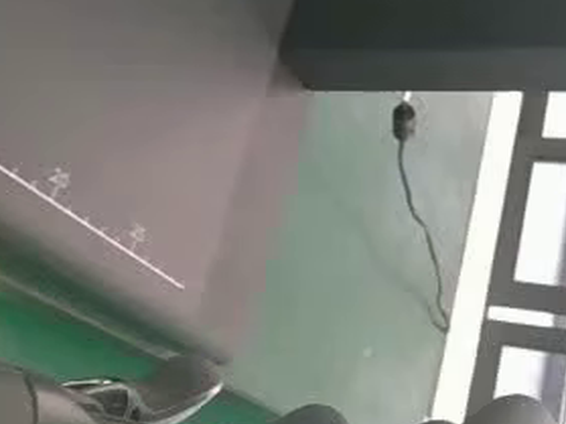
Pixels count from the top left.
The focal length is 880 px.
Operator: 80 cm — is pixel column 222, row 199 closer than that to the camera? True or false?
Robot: True
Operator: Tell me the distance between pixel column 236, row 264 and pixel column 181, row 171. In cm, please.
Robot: 6.1 cm
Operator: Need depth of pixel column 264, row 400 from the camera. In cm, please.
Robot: 50.2 cm
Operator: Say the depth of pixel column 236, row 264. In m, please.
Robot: 0.406 m
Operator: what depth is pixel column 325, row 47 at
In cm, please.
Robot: 41.0 cm
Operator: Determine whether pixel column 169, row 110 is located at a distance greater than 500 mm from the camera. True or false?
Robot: False
